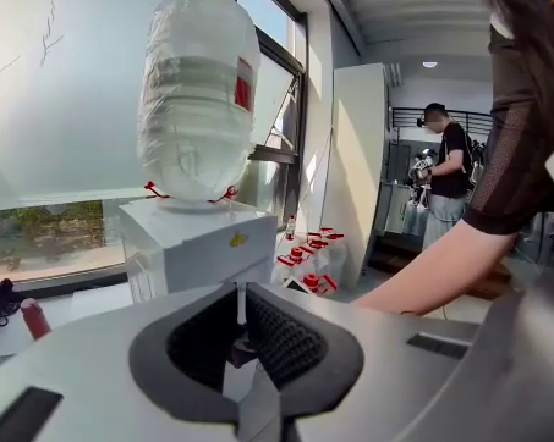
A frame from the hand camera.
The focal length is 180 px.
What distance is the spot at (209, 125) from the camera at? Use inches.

It's 10.8 in away.

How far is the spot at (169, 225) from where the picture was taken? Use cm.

The camera is 27.9 cm from the spot at (169, 225).

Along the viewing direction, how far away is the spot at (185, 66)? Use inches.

Approximately 8.6 in.

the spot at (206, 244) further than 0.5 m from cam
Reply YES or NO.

NO

